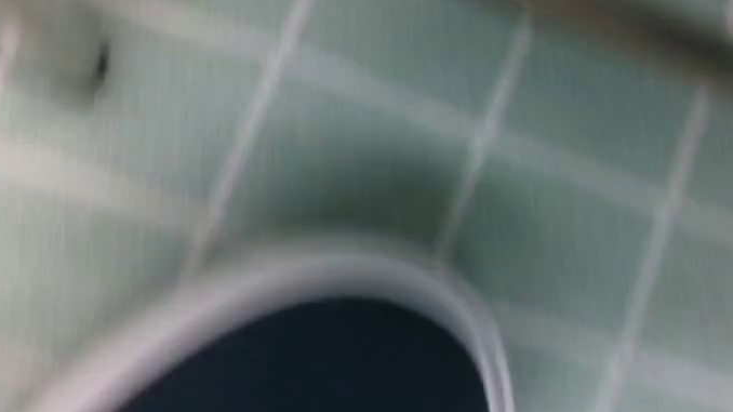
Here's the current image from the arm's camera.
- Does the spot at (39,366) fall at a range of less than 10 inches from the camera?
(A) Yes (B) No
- A
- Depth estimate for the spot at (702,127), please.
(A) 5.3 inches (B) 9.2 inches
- B
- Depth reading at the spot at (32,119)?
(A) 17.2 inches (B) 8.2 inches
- B
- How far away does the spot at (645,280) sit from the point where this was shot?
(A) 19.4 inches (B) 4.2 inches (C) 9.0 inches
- C
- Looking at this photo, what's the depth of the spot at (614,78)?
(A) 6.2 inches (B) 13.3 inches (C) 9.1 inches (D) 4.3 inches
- C
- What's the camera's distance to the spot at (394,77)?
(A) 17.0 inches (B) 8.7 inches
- B
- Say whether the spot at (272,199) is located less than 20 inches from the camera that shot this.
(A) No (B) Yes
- B
